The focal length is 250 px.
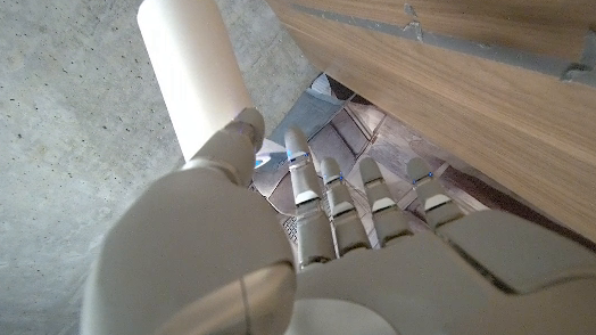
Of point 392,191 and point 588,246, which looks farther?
point 392,191

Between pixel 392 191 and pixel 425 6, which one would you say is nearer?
pixel 425 6

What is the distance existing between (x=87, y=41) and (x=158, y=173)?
38.9 cm

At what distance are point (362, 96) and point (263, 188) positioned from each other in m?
0.41

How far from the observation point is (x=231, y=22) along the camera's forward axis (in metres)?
0.79

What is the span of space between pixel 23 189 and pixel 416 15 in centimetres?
107.5

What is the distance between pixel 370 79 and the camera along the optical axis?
0.55m

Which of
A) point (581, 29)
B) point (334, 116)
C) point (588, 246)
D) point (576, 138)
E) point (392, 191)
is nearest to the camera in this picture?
point (581, 29)

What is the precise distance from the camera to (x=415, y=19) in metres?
0.29

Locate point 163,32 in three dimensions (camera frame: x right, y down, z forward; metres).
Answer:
(-0.093, -0.085, 0.187)

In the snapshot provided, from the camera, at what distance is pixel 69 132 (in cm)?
75.6

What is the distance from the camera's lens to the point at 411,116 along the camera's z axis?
0.51 m

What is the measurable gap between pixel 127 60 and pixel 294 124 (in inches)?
19.57

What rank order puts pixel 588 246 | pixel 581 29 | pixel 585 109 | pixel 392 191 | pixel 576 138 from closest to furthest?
pixel 581 29 < pixel 585 109 < pixel 576 138 < pixel 588 246 < pixel 392 191

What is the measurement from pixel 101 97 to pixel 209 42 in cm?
73.9

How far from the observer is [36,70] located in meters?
0.67

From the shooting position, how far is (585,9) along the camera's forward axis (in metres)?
0.15

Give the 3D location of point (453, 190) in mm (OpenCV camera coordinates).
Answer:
(287, 40, 452)

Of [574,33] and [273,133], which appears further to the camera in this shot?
[273,133]

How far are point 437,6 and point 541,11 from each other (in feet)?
0.31

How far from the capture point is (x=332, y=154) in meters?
0.71

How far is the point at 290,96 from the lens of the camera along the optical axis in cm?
98.1

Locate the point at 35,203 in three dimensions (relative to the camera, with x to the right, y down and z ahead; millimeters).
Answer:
(-796, 104, 808)
